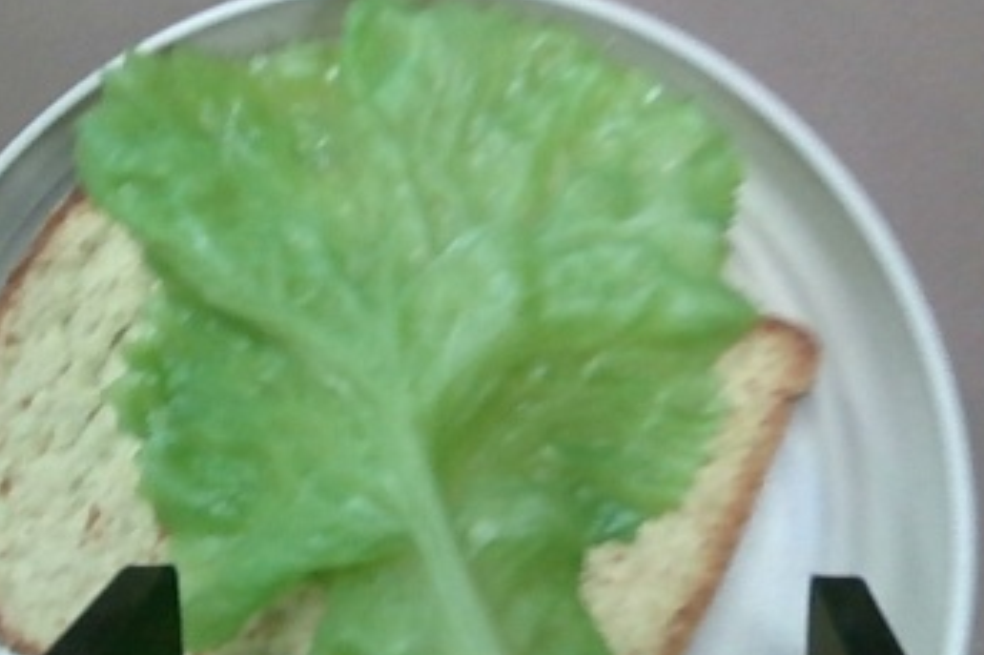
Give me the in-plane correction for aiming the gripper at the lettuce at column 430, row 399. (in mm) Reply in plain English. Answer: Pointing the fingers straight at the lettuce at column 430, row 399 calls for a shift of 12 millimetres to the left and 27 millimetres up.
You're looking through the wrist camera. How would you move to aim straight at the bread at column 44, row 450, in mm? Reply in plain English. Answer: The horizontal and vertical correction to target the bread at column 44, row 450 is 83 millimetres to the left and 12 millimetres up.
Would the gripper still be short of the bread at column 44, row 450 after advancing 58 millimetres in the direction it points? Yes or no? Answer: no
